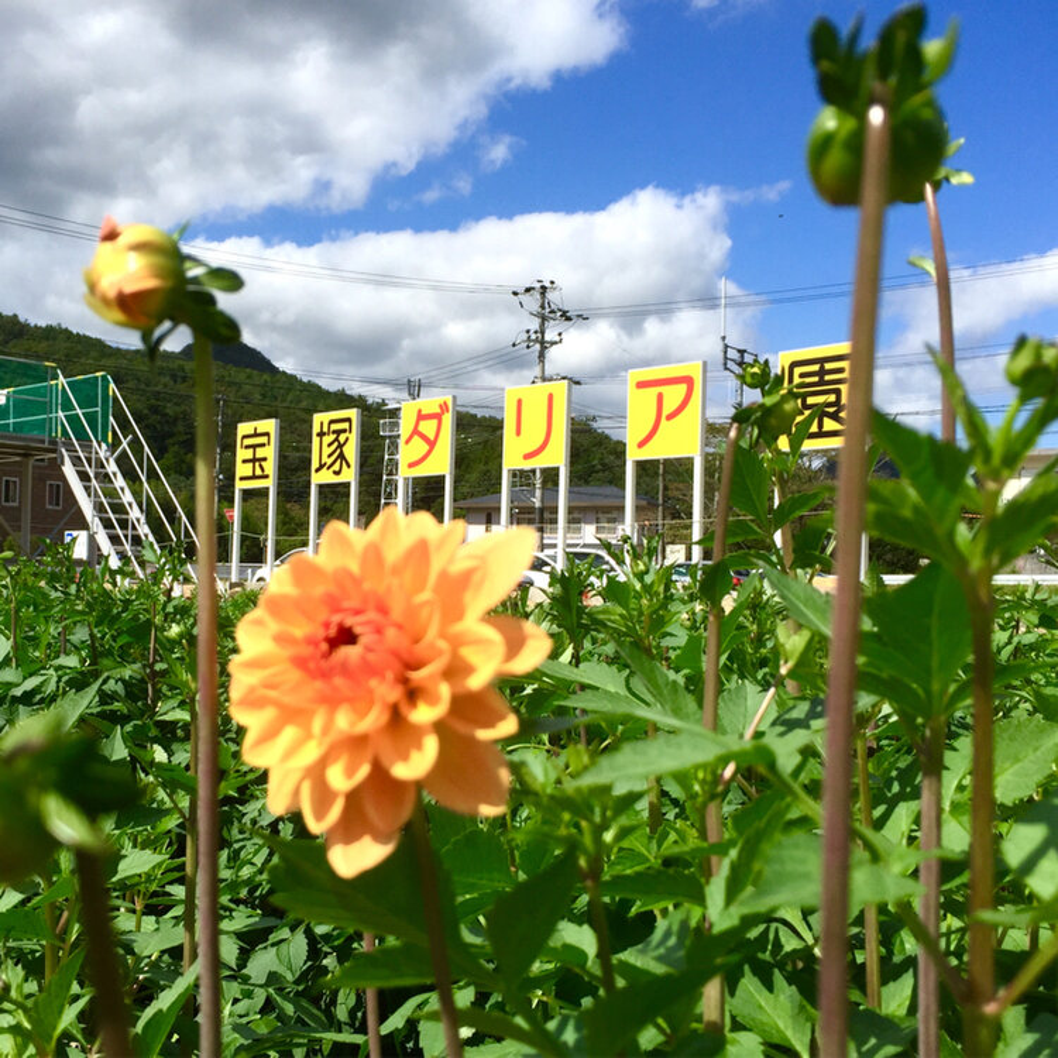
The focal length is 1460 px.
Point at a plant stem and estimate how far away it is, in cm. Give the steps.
Location: (710, 720)
Edge pixels: (710, 1029), (731, 423)
Size in the image = √((731 - 710)² + (1029 - 423)²) = 606 px
True size ≈ 50.3 cm
Distance from the camera = focal length × true size / size in the image = 1460 × 50.3 / 606 = 121.2 cm
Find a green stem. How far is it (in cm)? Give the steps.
Location: (871, 907)
Edge pixels: (862, 732), (876, 1009)
Size in the image = √((876 - 862)² + (1009 - 732)²) = 277 px
True size ≈ 22.9 cm
Distance from the camera = focal length × true size / size in the image = 1460 × 22.9 / 277 = 120.7 cm
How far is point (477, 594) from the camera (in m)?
0.927
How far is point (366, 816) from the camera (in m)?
0.902
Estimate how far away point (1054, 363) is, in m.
0.885
